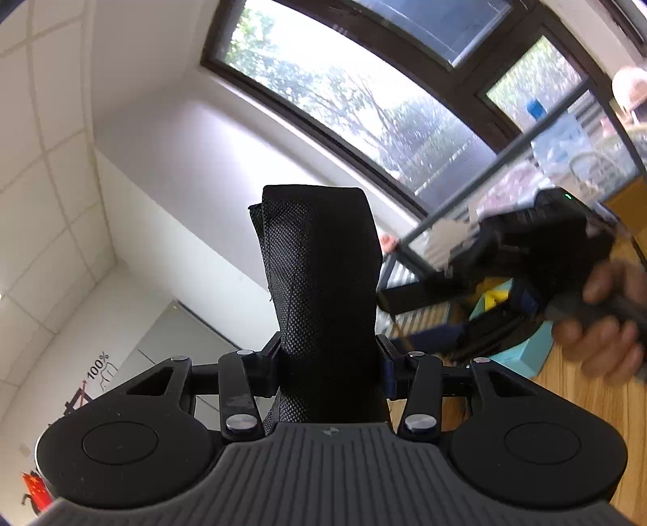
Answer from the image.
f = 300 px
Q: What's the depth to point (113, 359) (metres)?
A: 2.219 metres.
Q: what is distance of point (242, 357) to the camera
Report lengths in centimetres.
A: 10.0 centimetres.
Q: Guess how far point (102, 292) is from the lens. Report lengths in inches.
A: 93.7 inches.
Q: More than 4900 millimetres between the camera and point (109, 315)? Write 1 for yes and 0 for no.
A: 0
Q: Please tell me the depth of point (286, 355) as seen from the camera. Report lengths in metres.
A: 0.111 metres.
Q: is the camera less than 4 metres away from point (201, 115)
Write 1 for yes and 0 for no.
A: 1
